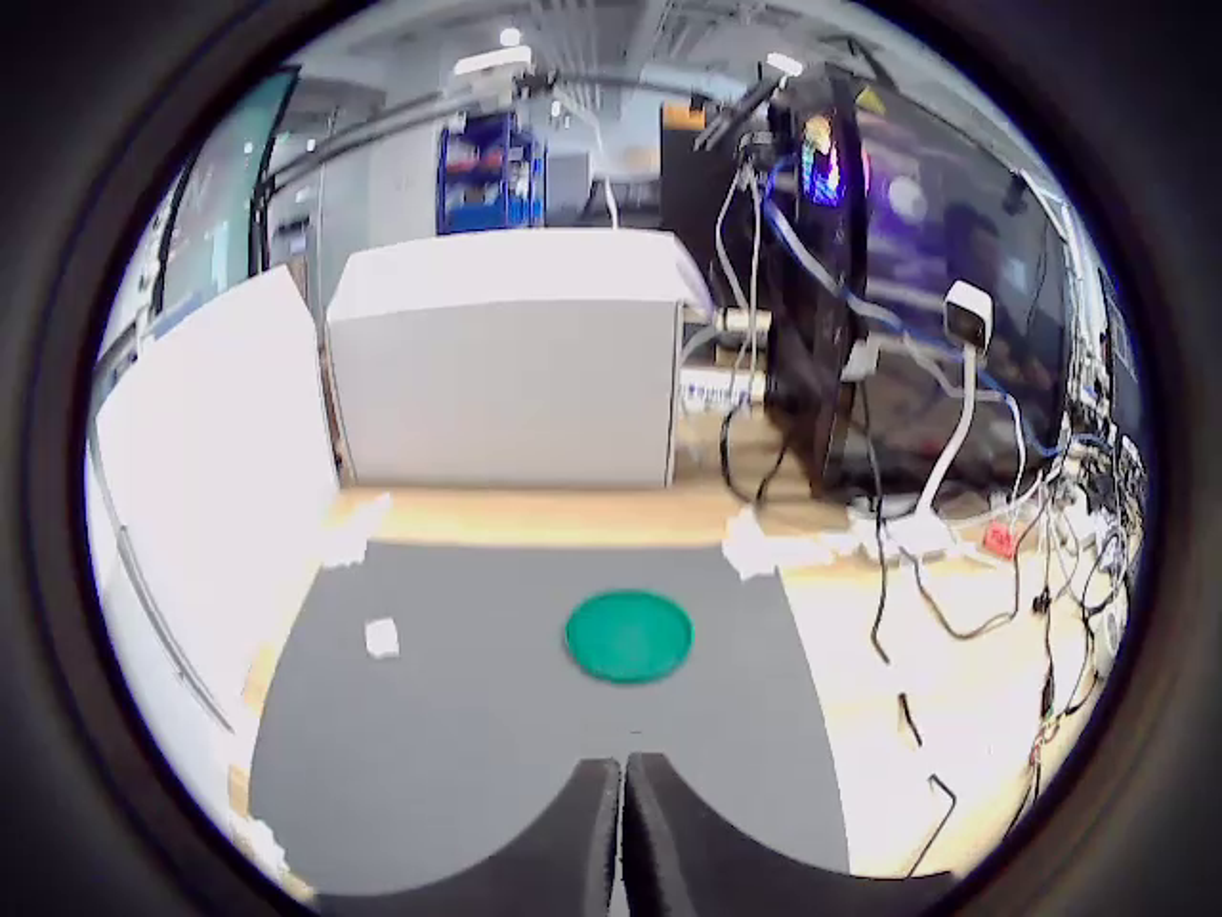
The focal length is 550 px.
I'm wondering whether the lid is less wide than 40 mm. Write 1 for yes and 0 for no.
0
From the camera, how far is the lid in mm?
352
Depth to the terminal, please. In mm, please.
342
